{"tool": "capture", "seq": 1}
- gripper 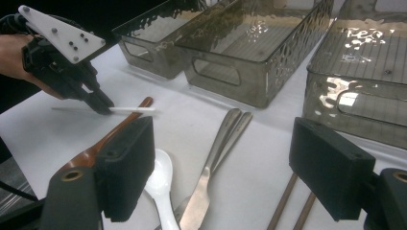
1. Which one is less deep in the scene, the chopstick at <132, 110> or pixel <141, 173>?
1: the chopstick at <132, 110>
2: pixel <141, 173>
2: pixel <141, 173>
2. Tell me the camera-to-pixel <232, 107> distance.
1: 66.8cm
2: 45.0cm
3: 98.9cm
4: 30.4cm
4: 30.4cm
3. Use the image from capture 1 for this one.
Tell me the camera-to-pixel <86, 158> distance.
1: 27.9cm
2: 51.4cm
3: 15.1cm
1: 27.9cm
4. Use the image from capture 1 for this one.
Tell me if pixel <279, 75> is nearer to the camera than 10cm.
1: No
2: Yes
1: No
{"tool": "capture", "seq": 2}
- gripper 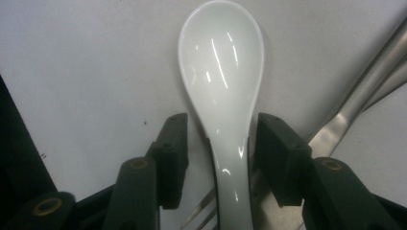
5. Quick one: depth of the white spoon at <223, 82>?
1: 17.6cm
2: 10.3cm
2: 10.3cm
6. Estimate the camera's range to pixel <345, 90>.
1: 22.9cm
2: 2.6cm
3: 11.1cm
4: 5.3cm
3: 11.1cm
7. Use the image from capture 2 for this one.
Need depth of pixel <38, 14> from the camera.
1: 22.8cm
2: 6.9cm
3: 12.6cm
3: 12.6cm
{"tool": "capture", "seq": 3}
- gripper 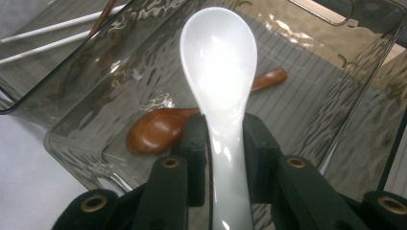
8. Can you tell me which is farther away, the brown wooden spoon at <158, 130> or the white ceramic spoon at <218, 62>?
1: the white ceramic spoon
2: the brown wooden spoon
2: the brown wooden spoon
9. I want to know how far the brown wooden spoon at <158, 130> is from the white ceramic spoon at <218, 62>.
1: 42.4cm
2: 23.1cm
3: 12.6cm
3: 12.6cm
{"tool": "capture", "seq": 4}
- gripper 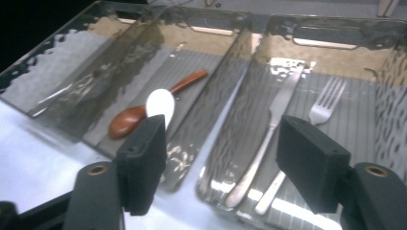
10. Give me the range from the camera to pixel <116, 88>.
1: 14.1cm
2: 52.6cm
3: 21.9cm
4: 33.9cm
4: 33.9cm
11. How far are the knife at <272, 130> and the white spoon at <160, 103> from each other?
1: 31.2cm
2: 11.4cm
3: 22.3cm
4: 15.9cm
4: 15.9cm
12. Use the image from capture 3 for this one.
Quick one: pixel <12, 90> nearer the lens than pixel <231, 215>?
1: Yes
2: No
2: No
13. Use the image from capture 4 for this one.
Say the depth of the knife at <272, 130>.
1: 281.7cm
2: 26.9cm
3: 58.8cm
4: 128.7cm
2: 26.9cm
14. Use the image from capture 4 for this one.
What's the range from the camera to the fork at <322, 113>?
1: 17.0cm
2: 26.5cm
2: 26.5cm
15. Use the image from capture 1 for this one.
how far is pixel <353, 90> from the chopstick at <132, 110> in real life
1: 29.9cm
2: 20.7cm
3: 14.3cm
1: 29.9cm
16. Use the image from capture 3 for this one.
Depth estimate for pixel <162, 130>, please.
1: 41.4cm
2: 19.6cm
2: 19.6cm
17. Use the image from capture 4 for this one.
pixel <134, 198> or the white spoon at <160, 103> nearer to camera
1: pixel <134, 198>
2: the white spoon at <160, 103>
1: pixel <134, 198>
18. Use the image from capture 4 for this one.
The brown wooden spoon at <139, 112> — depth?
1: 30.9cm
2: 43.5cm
1: 30.9cm
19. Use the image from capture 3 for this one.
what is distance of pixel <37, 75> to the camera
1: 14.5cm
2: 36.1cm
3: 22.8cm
3: 22.8cm
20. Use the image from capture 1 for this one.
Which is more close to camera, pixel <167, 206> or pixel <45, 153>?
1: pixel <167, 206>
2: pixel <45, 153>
1: pixel <167, 206>
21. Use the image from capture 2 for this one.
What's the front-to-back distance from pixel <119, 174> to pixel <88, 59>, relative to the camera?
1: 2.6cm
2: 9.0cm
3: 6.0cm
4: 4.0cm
3: 6.0cm
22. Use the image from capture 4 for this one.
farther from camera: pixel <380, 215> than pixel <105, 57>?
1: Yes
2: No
2: No
